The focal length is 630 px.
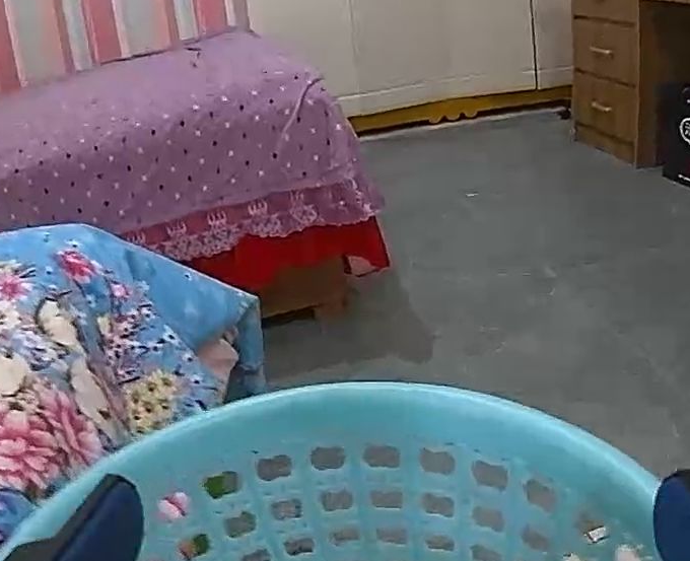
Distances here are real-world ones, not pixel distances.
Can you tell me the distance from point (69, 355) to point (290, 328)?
922 millimetres

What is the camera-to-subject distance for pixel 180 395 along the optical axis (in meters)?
0.422

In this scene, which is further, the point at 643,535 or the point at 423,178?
the point at 423,178

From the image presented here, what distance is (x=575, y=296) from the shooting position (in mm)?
1228

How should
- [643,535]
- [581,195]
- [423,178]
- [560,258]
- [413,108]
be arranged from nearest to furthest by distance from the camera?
[643,535], [560,258], [581,195], [423,178], [413,108]

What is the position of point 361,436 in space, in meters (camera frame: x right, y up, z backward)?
(0.006, -0.064, -0.251)

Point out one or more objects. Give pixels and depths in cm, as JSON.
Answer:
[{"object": "basket", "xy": [394, 439], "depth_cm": 24.8}]

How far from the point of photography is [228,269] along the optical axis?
1123 mm

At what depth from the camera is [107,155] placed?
0.989 m

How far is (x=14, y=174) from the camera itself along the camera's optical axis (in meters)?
0.960

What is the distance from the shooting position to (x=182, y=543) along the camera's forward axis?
24.4 centimetres

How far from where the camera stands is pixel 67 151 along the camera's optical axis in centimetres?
97.9

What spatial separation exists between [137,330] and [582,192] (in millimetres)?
1562

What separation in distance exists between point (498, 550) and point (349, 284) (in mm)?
1175

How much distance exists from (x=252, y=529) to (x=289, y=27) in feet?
7.479

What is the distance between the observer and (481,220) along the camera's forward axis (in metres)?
1.629

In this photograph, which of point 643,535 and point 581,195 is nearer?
point 643,535

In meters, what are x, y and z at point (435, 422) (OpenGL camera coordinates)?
(0.035, -0.055, -0.238)
